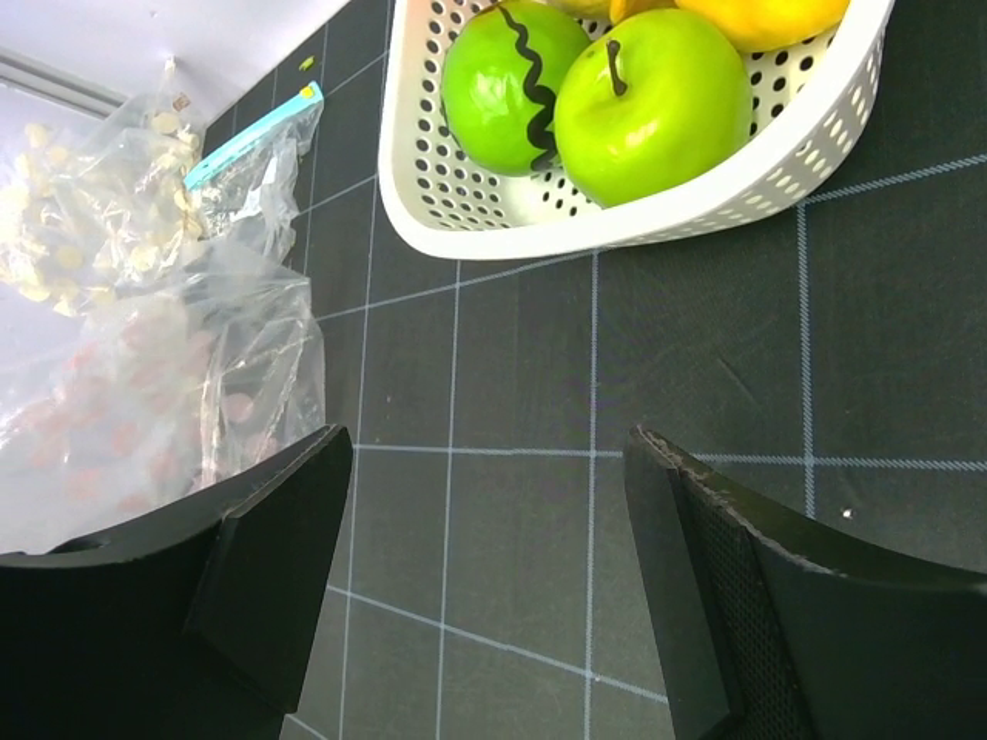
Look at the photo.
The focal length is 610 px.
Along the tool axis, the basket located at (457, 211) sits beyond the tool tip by 19.2 cm.
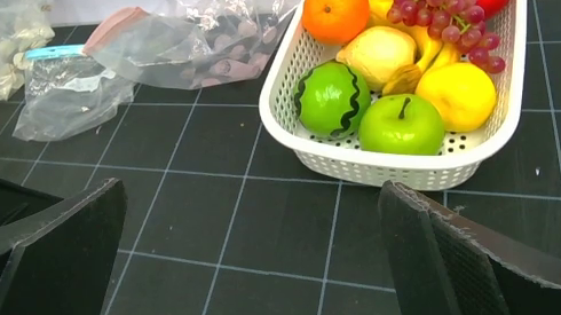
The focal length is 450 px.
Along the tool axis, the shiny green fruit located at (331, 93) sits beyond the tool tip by 24.5 cm.
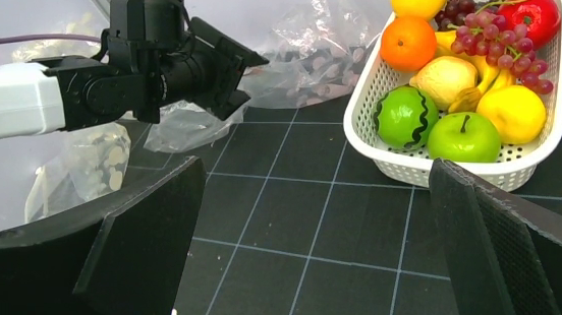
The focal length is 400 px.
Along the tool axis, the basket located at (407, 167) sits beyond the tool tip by 15.4 cm.
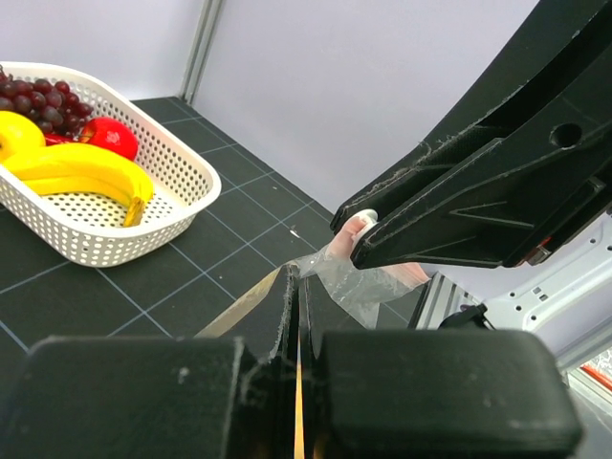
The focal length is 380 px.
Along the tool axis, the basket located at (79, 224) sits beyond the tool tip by 16.8 cm.
